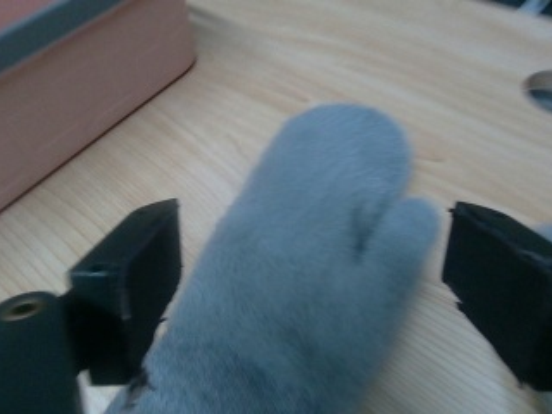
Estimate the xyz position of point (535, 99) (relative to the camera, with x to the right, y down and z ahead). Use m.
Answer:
(0.176, -0.073, 0.253)

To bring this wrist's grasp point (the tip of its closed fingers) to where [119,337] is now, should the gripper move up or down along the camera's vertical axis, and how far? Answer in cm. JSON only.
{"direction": "down", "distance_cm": 1.8}

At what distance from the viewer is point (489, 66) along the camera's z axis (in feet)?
0.90

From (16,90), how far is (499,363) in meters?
0.27

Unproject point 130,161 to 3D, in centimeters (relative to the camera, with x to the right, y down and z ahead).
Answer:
(-9.5, -3.0, 24.4)

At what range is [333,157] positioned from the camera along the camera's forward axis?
0.639ft

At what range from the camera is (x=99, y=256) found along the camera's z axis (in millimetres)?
72

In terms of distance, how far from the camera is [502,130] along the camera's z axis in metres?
0.24

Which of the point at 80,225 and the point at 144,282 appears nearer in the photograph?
the point at 144,282

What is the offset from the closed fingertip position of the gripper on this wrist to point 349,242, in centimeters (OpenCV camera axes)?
(2.5, 1.0, 5.9)

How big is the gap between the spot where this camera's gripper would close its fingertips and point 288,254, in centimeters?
5.7

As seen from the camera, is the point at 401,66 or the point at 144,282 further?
the point at 401,66

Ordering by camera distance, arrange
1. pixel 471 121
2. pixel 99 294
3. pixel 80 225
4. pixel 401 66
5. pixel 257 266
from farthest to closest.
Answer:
pixel 401 66 → pixel 471 121 → pixel 80 225 → pixel 257 266 → pixel 99 294

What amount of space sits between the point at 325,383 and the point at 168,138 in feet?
0.60

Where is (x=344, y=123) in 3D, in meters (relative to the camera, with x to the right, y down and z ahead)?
(0.038, -0.047, 0.210)

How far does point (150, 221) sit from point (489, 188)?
19.9 cm

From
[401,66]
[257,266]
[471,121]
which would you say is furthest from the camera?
[401,66]

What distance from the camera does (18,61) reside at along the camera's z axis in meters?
0.18

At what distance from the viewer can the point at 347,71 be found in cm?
28.1

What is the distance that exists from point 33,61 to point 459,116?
0.834 feet

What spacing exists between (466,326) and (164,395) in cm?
13.5

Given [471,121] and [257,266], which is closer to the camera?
[257,266]

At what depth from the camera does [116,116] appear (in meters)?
0.26

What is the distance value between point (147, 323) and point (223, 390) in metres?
0.07

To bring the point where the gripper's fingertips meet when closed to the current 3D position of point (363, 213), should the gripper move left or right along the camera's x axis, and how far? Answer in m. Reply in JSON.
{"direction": "right", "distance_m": 0.033}

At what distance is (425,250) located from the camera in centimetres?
17.9

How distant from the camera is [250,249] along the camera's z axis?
171 mm
